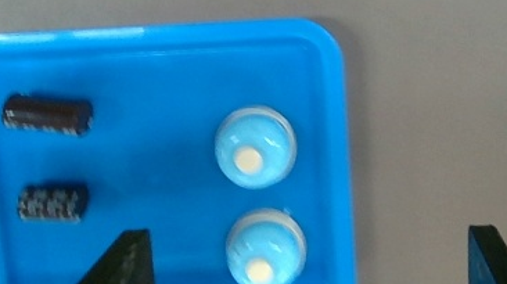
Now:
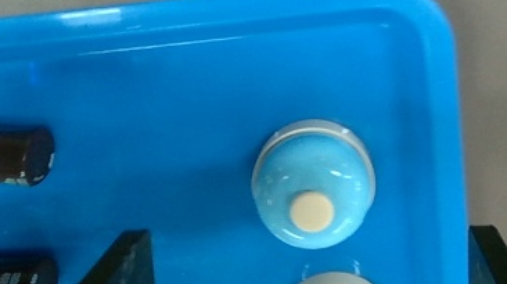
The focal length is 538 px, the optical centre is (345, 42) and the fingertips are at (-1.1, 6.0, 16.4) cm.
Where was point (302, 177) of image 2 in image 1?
[245, 140]
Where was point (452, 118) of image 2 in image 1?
[341, 109]
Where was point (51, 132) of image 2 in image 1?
[92, 104]
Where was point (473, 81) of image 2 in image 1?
[362, 87]
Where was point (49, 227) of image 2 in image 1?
[85, 167]
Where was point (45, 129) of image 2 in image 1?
[88, 102]
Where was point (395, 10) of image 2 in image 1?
[306, 38]
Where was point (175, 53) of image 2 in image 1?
[172, 58]
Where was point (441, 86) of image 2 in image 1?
[332, 87]
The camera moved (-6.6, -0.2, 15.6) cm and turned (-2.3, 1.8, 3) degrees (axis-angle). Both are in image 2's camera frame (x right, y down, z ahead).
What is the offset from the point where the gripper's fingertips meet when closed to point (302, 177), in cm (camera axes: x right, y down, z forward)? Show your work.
Same point in image 1: (245, 140)
Lens distortion: small
Without the rotation = (245, 140) rotated by (2.3, -1.8, -3) degrees = (233, 124)
Disparity in x = 233 - 302 = -69 px
Pixels from centre = 233 - 345 = -112 px
Depth = (focal length * move right - pixels from centre * move ahead) / disparity = (538 * (-6.6) - (-112) * 15.6) / (-69) = (-3550.8 - (-1747.2)) / (-69) = -1803.6 / (-69) = 26.1 cm
Right of the camera = (x - centre x) * depth / focal length = (302 - 345) * 26.1 / 538 = -2.1 cm
Down from the camera = (y - centre y) * depth / focal length = (177 - 42) * 26.1 / 538 = 6.5 cm
From the fingertips = (right, down, depth) - fingertips = (-2.1, 6.5, 26.1) - (-1.1, 6.0, 16.4) = (-1.0, 0.5, 9.7) cm
Would the fingertips close on that exact spot? no
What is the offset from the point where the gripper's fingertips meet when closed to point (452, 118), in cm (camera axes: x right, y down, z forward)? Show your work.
Same point in image 1: (341, 109)
Lens distortion: small
Without the rotation = (341, 109) rotated by (2.3, -1.8, -3) degrees = (327, 88)
Disparity in x = 327 - 452 = -125 px
Pixels from centre = 327 - 345 = -18 px
Depth = (focal length * move right - pixels from centre * move ahead) / disparity = (538 * (-6.6) - (-18) * 15.6) / (-125) = (-3550.8 - (-280.8)) / (-125) = -3270 / (-125) = 26.2 cm
Right of the camera = (x - centre x) * depth / focal length = (452 - 345) * 26.2 / 538 = 5.2 cm
Down from the camera = (y - centre y) * depth / focal length = (118 - 42) * 26.2 / 538 = 3.7 cm
From the fingertips = (right, down, depth) - fingertips = (5.2, 3.7, 26.2) - (-1.1, 6.0, 16.4) = (6.3, -2.3, 9.8) cm
Would the fingertips close on that exact spot? no
